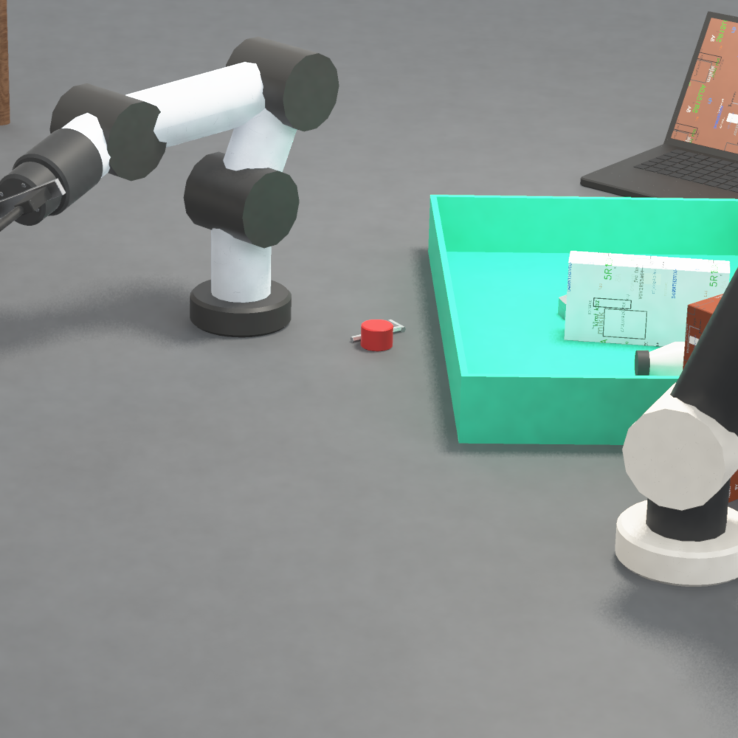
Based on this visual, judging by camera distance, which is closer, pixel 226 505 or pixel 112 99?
pixel 226 505

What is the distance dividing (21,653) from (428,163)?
1.498m

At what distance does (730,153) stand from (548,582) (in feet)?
4.437

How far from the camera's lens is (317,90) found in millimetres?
2907

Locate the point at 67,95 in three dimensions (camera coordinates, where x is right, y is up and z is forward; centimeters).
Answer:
(-33.6, 30.4, 286.9)

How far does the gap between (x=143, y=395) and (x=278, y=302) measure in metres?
0.248

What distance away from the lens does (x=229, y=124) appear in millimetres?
2894

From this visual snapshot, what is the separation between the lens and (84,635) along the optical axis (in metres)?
2.261

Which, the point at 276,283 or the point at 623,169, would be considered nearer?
the point at 276,283

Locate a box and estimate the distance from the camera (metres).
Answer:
(636, 297), 2.918 metres

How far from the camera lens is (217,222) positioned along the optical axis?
2.911 m

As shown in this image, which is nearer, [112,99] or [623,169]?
[112,99]

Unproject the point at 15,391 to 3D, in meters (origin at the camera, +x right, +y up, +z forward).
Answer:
(-0.380, -0.024, 2.774)

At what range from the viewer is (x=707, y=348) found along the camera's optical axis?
2322 millimetres

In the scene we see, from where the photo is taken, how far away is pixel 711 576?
2.374 meters

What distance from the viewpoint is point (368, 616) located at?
2.308 meters

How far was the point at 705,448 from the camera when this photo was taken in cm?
232.8

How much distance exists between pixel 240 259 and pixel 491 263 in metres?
0.397
